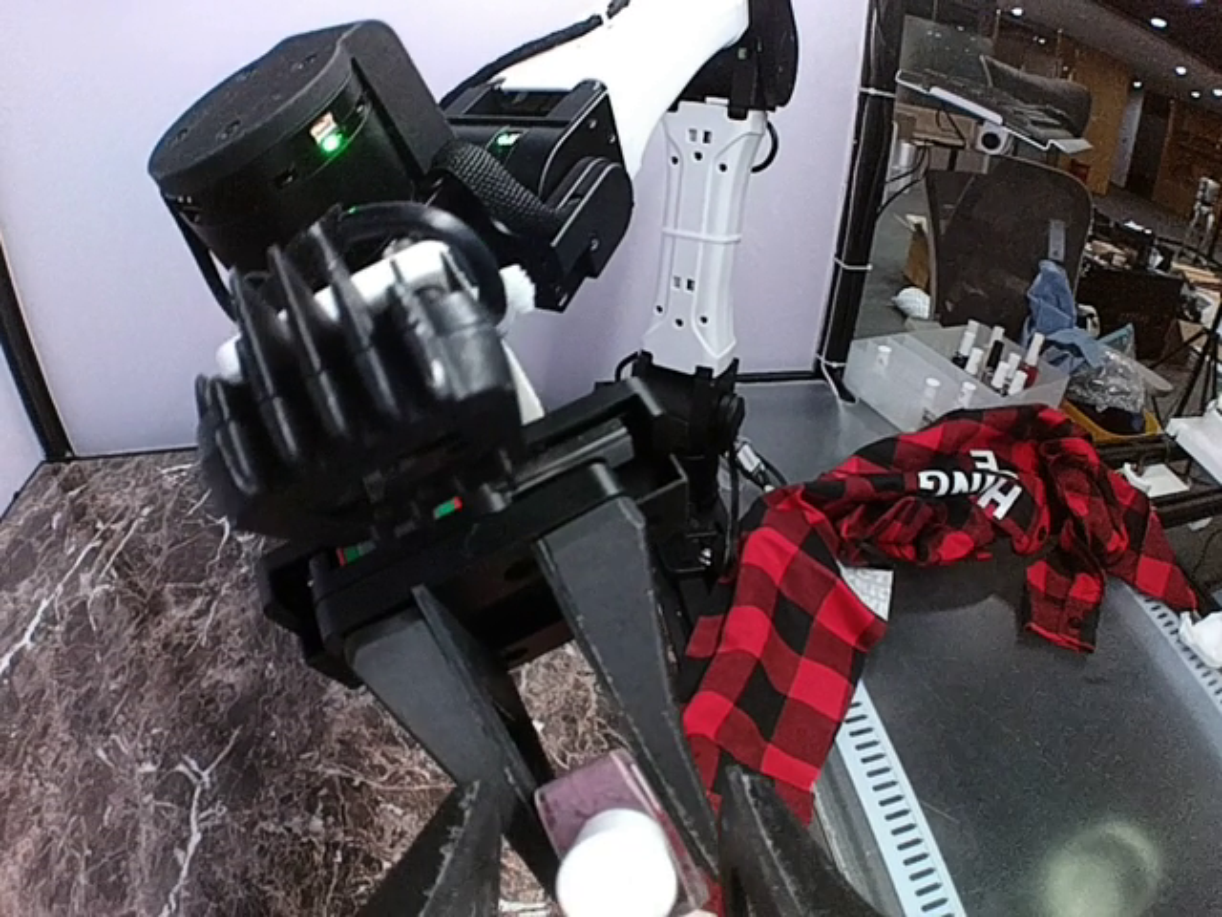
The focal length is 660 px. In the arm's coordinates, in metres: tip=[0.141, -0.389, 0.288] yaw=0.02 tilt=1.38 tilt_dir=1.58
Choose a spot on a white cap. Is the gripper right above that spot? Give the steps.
White cap: pixel (617, 874)
Going straight down, the gripper lands at: (611, 809)
Offset right in the picture ≈ 0.001 m
Offset up in the picture ≈ -0.014 m
Picture right, in the arm's axes = (cos(yaw), sin(yaw)) = (cos(0.02), sin(0.02)) = (1.000, 0.020)
Picture up, in the arm's axes = (-sin(yaw), cos(yaw)) = (-0.020, 1.000)
Move = offset right × picture right + offset up × picture up = 0.001 × (1.000, 0.020) + (-0.014) × (-0.020, 1.000) = (0.001, -0.014) m
Goal = tip + move = (0.141, -0.389) + (0.001, -0.014) = (0.142, -0.403) m
Distance to move = √(0.001² + (-0.014)²) = 0.014 m
Lined up (within 0.02 m)? 0.014 < 0.02, so yes
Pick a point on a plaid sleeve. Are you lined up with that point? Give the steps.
Plaid sleeve: pixel (783, 658)
Going straight down, the gripper lands at: (611, 809)
Offset right in the picture ≈ 0.126 m
Offset up in the picture ≈ 0.221 m
Picture right, in the arm's axes = (cos(yaw), sin(yaw)) = (cos(0.02), sin(0.02)) = (1.000, 0.020)
Picture up, in the arm's axes = (-sin(yaw), cos(yaw)) = (-0.020, 1.000)
Move = offset right × picture right + offset up × picture up = 0.126 × (1.000, 0.020) + 0.221 × (-0.020, 1.000) = (0.122, 0.224) m
Goal = tip + move = (0.141, -0.389) + (0.122, 0.224) = (0.263, -0.165) m
Distance to move = √(0.122² + 0.224²) = 0.255 m
Lined up (within 0.02 m)? 0.255 ≥ 0.02, so no
